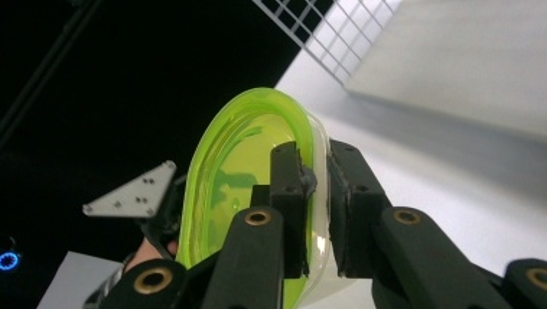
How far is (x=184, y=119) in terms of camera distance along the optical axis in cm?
117.0

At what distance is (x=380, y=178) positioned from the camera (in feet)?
1.008

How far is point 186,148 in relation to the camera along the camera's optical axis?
1.215 meters

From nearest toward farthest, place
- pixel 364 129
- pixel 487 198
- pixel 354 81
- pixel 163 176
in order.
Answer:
pixel 487 198, pixel 163 176, pixel 364 129, pixel 354 81

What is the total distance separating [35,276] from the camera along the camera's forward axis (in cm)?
120.4

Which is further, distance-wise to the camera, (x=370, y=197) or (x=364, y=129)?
(x=364, y=129)

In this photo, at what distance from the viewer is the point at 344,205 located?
79 mm

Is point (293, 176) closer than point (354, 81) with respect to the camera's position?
Yes

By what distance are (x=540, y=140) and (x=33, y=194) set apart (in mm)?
1338

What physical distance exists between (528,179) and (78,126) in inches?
46.64

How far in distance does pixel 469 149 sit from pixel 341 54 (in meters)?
0.267

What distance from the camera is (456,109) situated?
0.262 metres

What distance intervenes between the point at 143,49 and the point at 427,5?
93.1 centimetres

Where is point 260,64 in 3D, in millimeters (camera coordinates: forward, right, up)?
(1186, -48, 342)

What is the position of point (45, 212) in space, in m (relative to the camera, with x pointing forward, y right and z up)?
(1.127, -0.799, -0.205)

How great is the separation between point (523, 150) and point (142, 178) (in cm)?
33.3

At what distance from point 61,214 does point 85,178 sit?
16.4 cm

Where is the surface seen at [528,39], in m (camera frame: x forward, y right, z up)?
(0.241, 0.206, 0.092)

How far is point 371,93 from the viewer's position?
1.159ft

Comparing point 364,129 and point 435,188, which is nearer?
point 435,188

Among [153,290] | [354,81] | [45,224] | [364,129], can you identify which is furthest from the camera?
[45,224]

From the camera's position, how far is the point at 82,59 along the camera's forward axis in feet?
3.248

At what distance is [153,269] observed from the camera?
0.060 m
